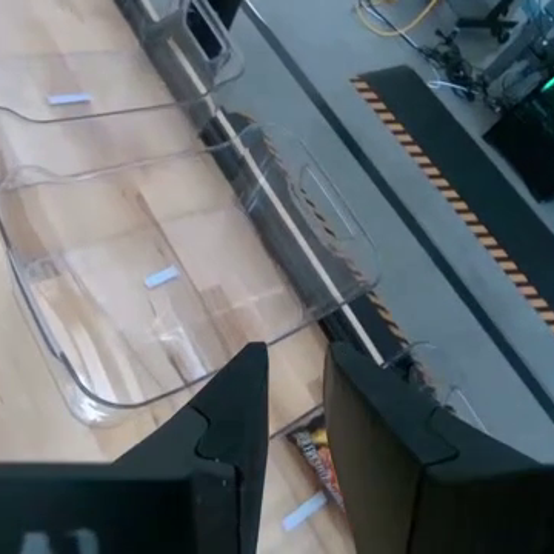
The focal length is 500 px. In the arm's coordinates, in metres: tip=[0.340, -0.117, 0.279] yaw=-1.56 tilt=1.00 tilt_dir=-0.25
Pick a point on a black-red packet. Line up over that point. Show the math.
Black-red packet: pixel (310, 454)
Spot straight below the gripper: (115, 528)
Offset right in the picture ≈ 0.147 m
Offset up in the picture ≈ 0.061 m
Picture right, in the arm's axes = (cos(yaw), sin(yaw)) = (cos(-1.56), sin(-1.56)) = (0.011, -1.000)
Picture up, in the arm's axes = (-sin(yaw), cos(yaw)) = (1.000, 0.011)
Move = offset right * picture right + offset up * picture up = 0.147 * (0.011, -1.000) + 0.061 * (1.000, 0.011) = (0.063, -0.146) m
Goal = tip + move = (0.340, -0.117) + (0.063, -0.146) = (0.403, -0.263) m
Distance to move = sqrt(0.063^2 + (-0.146)^2) = 0.159 m
Already lined up (within 0.02 m)? 0.159 >= 0.02, so no
